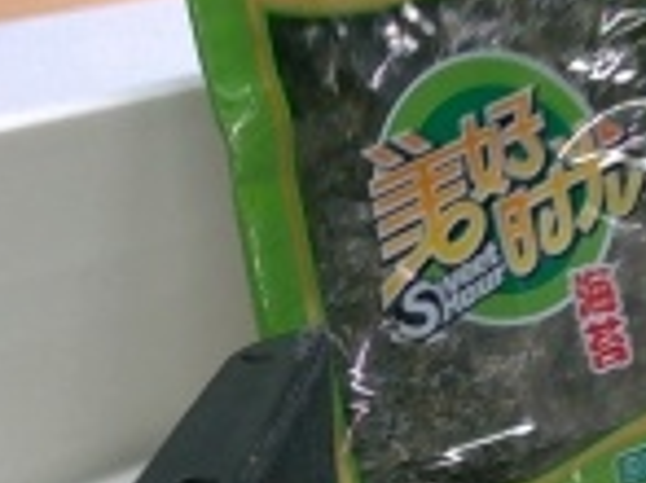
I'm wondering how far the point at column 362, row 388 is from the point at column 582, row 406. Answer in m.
Around 0.045 m.

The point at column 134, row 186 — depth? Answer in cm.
Maybe 17.9 cm.

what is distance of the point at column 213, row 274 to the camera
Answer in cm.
Roughly 19.6 cm.

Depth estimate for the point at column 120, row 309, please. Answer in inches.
The point at column 120, row 309 sits about 7.5 in away.

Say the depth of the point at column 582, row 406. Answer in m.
It's about 0.177 m away.

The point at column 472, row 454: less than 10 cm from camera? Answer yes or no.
no

